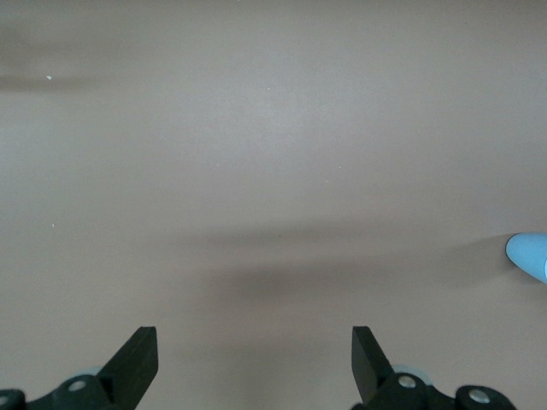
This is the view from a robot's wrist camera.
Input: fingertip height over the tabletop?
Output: 0.408 m
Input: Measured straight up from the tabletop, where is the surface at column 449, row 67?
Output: 0.000 m
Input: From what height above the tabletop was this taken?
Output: 0.560 m
